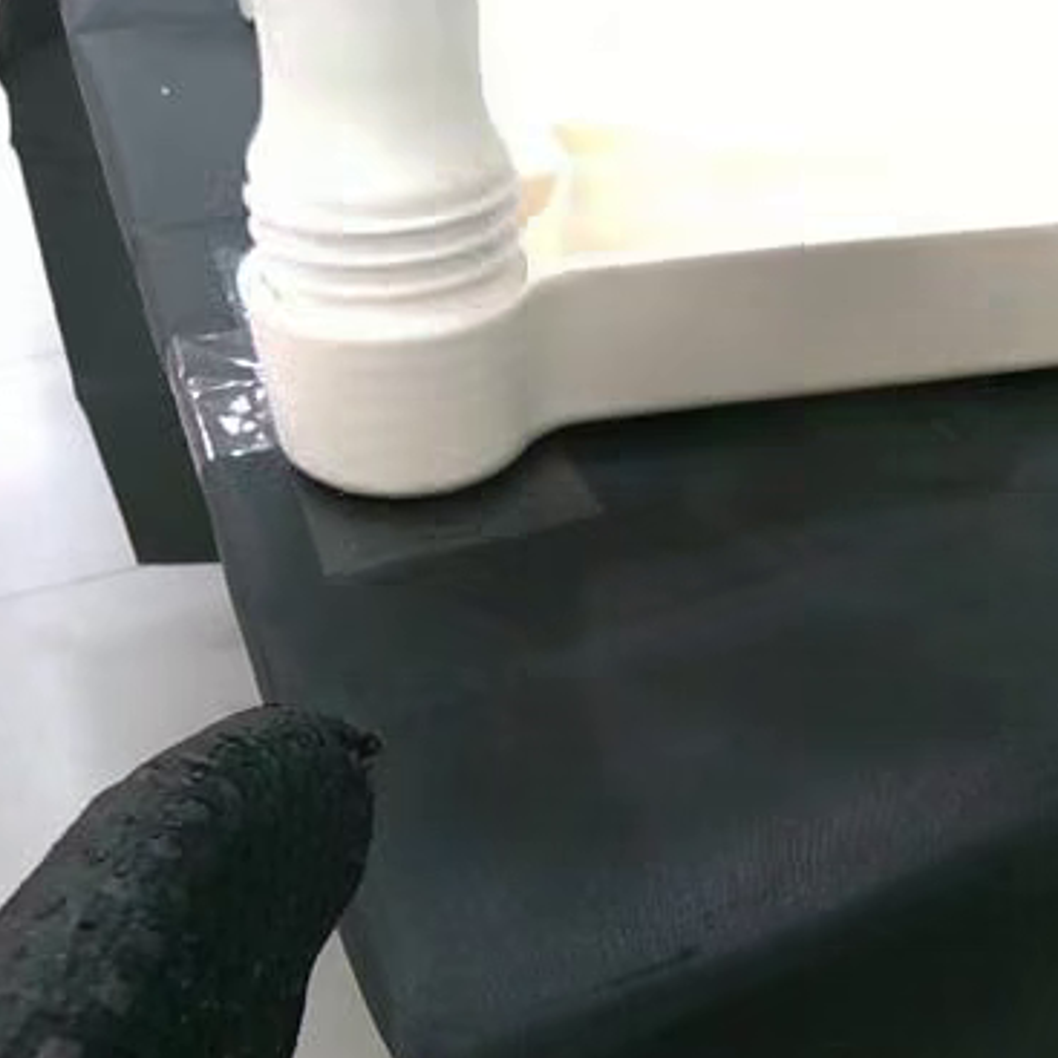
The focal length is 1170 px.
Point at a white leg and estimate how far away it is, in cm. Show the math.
Location: (384, 263)
Endpoints: (250, 217), (516, 212)
Size in pixels = √((516 − 250)² + (217 − 212)²) = 266 px
Real size ≈ 4.3 cm
Distance from the camera = focal length × real size / size in pixels = 1170 × 4.3 / 266 = 18.9 cm
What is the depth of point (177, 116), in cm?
35.9
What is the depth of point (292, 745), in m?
0.091
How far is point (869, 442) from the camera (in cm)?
23.0
